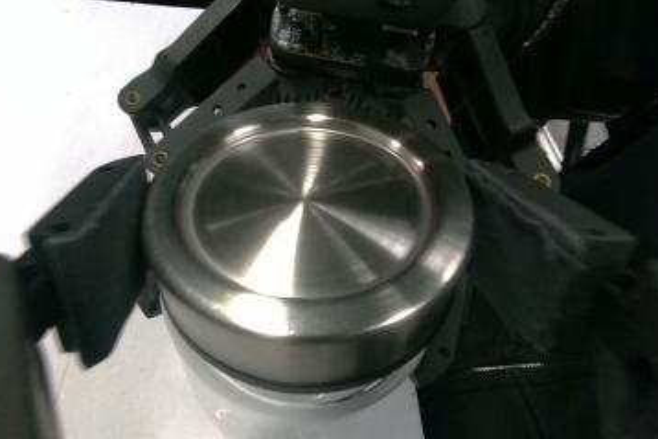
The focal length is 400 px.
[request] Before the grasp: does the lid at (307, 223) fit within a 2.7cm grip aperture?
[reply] no
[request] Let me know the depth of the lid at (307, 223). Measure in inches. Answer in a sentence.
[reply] The lid at (307, 223) has a depth from the camera of 3.2in.
